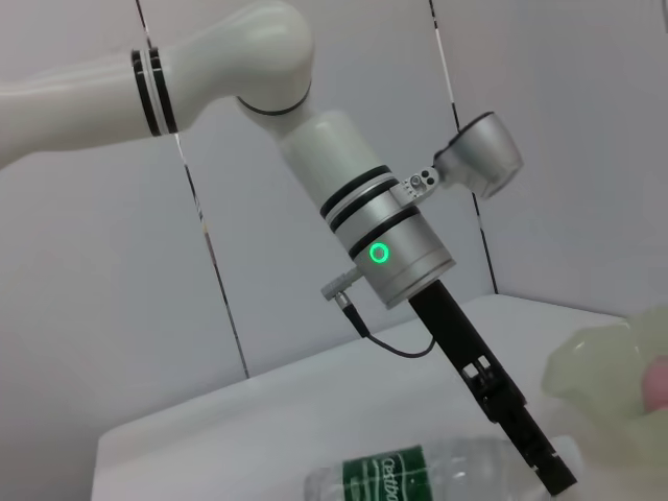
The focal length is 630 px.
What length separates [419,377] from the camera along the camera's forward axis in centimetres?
72.9

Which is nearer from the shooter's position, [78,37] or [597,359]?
[597,359]

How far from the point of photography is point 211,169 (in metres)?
0.88

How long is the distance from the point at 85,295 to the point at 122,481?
11.32 inches

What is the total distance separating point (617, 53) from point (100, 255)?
66.7cm

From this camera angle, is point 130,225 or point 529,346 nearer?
point 529,346

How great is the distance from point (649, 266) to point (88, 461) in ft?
2.44

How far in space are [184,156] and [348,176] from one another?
512 millimetres

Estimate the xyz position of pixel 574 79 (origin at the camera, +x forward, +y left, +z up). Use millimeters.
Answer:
(715, -262, 193)

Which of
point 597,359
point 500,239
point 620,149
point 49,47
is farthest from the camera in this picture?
point 500,239

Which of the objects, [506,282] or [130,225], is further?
[506,282]

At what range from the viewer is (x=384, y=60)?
93.7cm

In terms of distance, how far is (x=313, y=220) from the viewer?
3.057 ft

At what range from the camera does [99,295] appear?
0.85 m

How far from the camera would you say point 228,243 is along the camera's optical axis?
89.8cm

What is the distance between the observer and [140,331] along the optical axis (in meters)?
0.87

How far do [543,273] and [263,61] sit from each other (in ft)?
2.00

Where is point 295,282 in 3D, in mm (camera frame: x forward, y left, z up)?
(932, 67, -45)

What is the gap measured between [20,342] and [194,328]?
22.0 centimetres

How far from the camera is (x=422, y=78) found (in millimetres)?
956

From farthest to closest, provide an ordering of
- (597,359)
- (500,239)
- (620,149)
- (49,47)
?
(500,239) → (49,47) → (620,149) → (597,359)

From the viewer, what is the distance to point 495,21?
0.82 metres

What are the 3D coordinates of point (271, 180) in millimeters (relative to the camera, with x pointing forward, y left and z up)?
(908, 99, 104)
